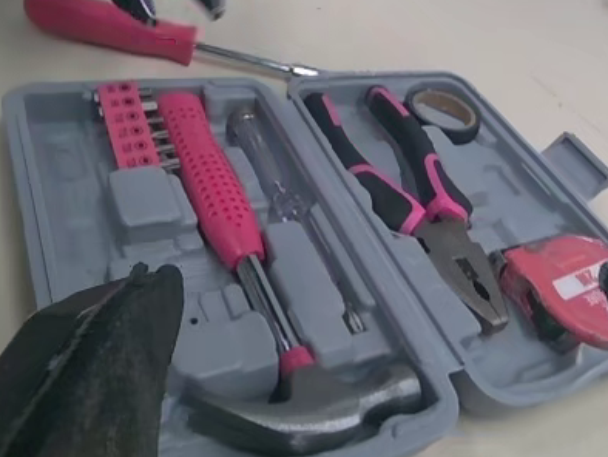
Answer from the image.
Of the pink-handled hammer seen at column 221, row 179 and the point at column 548, row 158, the camera is closer to the pink-handled hammer seen at column 221, row 179.
The camera depth at the pink bit strip seen at column 121, row 111 is 27 centimeters.
Seen from the camera, the point at column 567, row 221 lies at a depth of 29 centimeters.
Looking at the point at column 425, row 98 and the point at column 585, row 340, the one further back is the point at column 425, row 98.
In this image, the depth of the point at column 584, row 365 is roughly 22 centimeters.
